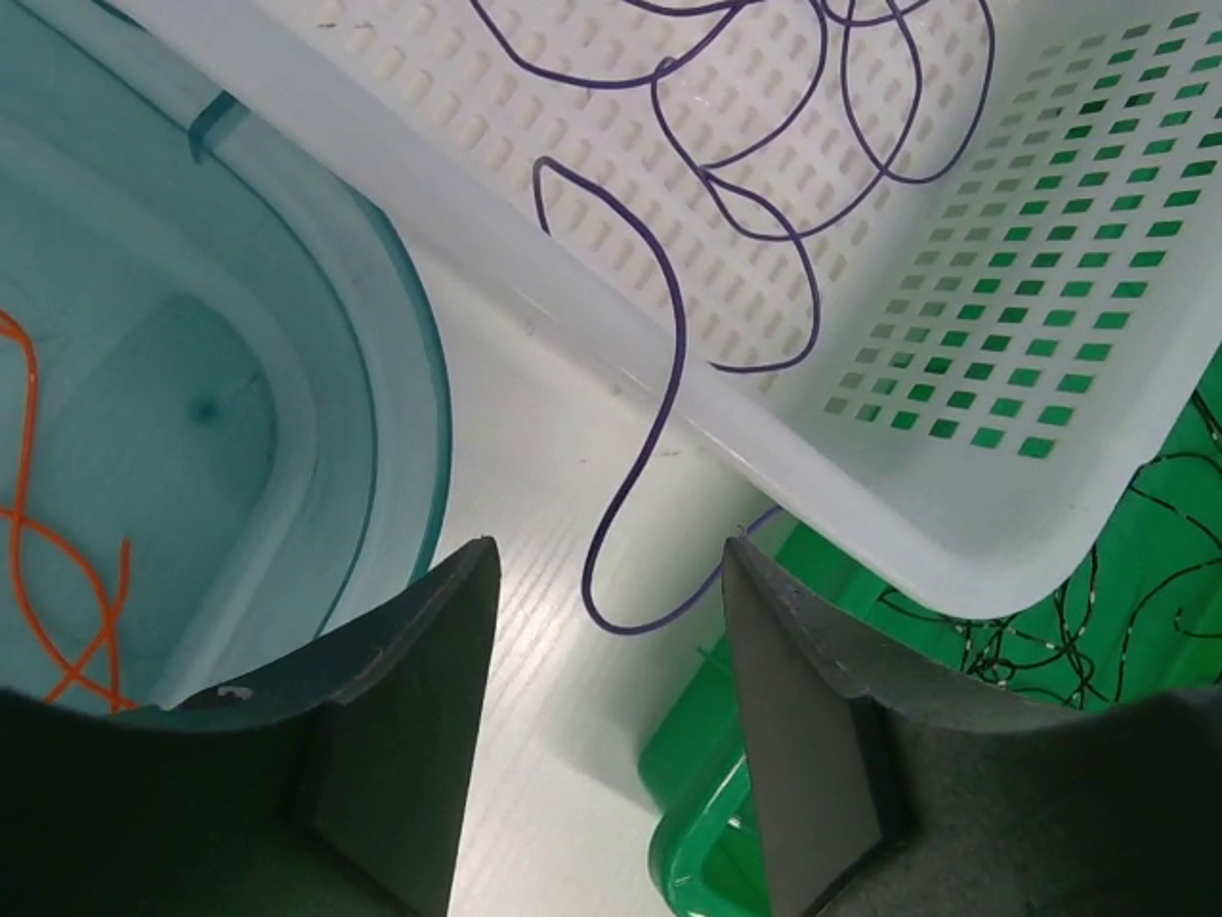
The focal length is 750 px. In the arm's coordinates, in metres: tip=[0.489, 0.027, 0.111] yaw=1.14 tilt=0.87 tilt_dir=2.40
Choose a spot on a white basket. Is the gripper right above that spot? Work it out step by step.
White basket: at (1024, 316)
Going straight down, the gripper lands at: (507, 504)
Offset right in the image ≈ 0.139 m
Offset up in the image ≈ 0.057 m
Image right, in the arm's axes = (cos(yaw), sin(yaw)) = (cos(1.14), sin(1.14)) = (0.418, 0.909)
Image up, in the arm's axes = (-sin(yaw), cos(yaw)) = (-0.909, 0.418)
Move = offset right × image right + offset up × image up = 0.139 × (0.418, 0.909) + 0.057 × (-0.909, 0.418) = (0.006, 0.150) m
Goal = tip + move = (0.489, 0.027) + (0.006, 0.150) = (0.495, 0.177) m
Length of the move = √(0.006² + 0.150²) = 0.150 m
Lined up (within 0.02 m)? 0.150 ≥ 0.02, so no
